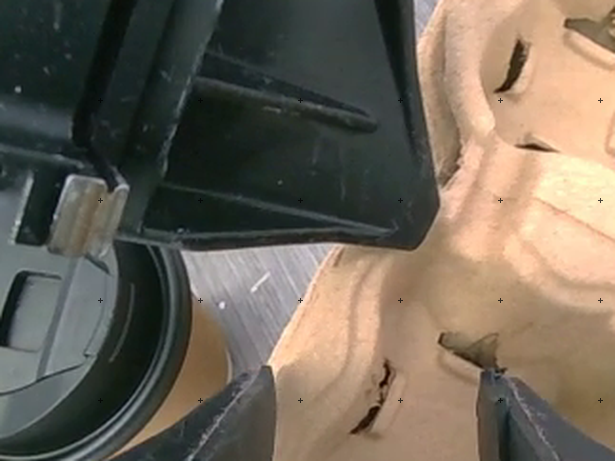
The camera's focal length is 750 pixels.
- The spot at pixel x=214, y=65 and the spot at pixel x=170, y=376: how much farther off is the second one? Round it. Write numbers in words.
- Ten centimetres.
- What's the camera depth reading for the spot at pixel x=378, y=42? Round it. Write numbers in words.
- Thirteen centimetres.
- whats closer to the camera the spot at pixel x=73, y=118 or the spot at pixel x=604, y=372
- The spot at pixel x=73, y=118.
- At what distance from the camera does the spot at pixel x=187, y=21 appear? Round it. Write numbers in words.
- Nine centimetres.
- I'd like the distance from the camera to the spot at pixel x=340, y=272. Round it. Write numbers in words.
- Sixteen centimetres.
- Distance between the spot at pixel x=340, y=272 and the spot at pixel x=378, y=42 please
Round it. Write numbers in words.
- Five centimetres.
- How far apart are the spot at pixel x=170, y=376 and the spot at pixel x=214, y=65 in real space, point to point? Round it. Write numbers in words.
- Twelve centimetres.
